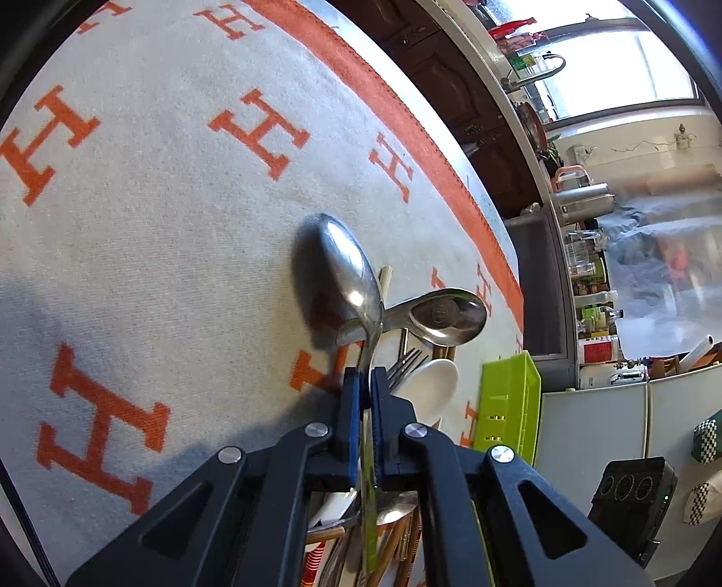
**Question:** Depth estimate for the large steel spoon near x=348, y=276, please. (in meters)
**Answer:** 0.111 m.

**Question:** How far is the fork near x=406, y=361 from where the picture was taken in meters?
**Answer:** 0.153 m.

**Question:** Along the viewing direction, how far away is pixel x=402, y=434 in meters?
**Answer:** 0.074 m.

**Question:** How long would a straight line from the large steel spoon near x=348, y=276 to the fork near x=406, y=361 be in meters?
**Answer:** 0.067 m.

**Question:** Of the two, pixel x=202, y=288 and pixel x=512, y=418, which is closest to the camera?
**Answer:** Pixel x=202, y=288.

